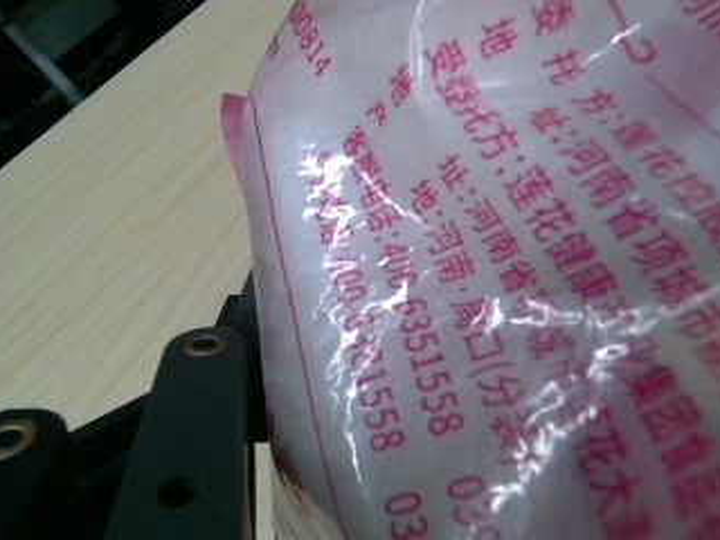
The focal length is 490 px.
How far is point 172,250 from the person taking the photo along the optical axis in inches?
10.52

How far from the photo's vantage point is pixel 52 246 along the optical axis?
0.302 meters

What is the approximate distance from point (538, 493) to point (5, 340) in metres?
0.308

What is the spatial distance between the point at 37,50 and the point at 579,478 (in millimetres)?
1644

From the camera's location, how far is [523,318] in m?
0.064

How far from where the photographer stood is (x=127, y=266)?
10.70 inches

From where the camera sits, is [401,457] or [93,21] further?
[93,21]

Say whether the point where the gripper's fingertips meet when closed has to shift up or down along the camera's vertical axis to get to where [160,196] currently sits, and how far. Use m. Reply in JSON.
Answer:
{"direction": "up", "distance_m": 0.047}

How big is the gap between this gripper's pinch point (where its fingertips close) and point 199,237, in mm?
183

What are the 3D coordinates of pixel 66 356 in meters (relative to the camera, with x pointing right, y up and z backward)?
(-0.154, -0.045, -0.250)

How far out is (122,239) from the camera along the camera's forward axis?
11.22 inches

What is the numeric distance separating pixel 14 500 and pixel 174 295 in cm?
21.0

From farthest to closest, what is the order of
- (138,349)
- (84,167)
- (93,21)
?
1. (93,21)
2. (84,167)
3. (138,349)

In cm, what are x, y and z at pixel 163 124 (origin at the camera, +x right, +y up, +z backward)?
(-13.8, 10.1, -33.6)

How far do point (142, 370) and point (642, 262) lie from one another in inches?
8.82

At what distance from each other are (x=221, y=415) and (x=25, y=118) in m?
2.067

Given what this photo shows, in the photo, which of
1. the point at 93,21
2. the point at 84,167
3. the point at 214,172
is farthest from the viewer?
the point at 93,21

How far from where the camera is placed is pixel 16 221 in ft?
1.075

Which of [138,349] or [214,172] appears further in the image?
[214,172]

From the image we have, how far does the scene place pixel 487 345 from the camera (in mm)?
64

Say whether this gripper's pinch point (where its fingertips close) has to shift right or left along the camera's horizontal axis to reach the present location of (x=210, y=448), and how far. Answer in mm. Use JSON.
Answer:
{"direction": "left", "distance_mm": 25}

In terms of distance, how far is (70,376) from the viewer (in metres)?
0.242

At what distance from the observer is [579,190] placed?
0.225 feet

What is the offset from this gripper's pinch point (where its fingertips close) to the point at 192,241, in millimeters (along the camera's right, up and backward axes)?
(-99, 18, -154)

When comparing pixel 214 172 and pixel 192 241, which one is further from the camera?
pixel 214 172

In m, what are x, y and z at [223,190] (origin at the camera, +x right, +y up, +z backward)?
(-0.079, 0.046, -0.282)

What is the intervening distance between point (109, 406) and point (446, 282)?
213 mm
